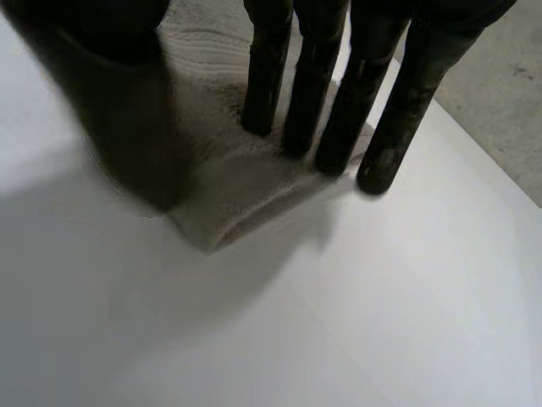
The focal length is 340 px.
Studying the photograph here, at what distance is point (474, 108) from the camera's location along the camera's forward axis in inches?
21.37

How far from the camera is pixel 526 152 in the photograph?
1.738ft

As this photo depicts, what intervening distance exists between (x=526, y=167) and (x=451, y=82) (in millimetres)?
183

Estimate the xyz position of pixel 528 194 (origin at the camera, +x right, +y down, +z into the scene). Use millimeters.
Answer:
(433, -10, 548)

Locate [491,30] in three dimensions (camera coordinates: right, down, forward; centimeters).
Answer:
(33.4, -25.3, 49.3)

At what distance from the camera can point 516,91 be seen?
506 millimetres

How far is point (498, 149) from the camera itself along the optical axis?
0.548 meters

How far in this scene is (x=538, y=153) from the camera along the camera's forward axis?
20.59 inches

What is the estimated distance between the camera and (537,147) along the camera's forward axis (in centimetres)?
52.1

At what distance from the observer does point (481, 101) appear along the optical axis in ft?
1.752

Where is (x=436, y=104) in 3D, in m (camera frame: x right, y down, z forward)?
(0.277, -0.158, 0.546)

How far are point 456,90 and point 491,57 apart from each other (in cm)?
6.4

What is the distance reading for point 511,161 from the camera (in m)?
0.545

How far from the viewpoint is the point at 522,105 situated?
1.670ft
